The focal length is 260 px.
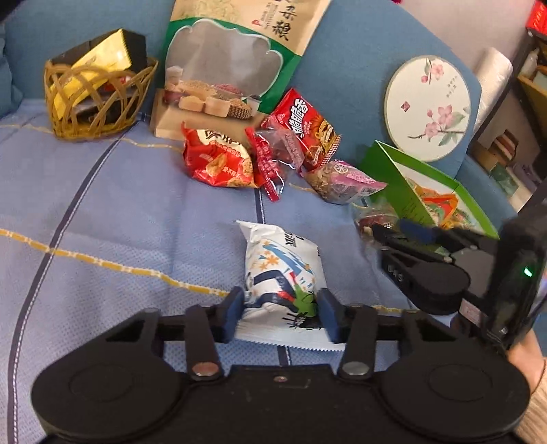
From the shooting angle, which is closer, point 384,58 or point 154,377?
point 154,377

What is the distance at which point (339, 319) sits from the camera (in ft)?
0.325

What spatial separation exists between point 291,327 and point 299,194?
0.608 feet

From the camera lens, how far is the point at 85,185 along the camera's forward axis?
0.162m

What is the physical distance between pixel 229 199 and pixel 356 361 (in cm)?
19.5

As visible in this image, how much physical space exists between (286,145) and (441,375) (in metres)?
0.246

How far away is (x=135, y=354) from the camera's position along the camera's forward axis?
0.060 meters

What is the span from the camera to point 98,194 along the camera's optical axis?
16.3cm

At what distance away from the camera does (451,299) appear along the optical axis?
13.3 cm

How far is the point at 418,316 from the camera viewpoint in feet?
0.282

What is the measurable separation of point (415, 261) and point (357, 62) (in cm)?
31.4

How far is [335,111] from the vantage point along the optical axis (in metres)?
0.351

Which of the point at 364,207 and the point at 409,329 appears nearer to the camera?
the point at 409,329

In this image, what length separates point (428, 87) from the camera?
0.324 metres

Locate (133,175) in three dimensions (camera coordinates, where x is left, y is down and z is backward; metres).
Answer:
(0.131, -0.053, -0.194)

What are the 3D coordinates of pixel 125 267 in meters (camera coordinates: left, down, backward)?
(0.099, 0.021, -0.138)

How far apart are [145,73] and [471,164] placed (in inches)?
24.88

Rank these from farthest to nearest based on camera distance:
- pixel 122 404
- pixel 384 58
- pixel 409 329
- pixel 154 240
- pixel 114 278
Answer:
1. pixel 384 58
2. pixel 154 240
3. pixel 114 278
4. pixel 409 329
5. pixel 122 404

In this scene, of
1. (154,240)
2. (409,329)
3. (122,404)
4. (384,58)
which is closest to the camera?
(122,404)

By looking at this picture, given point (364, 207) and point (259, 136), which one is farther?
point (364, 207)

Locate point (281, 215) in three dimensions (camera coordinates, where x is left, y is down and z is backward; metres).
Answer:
(0.000, -0.019, -0.251)

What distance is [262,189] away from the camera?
267 mm

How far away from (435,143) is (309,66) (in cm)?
27.5
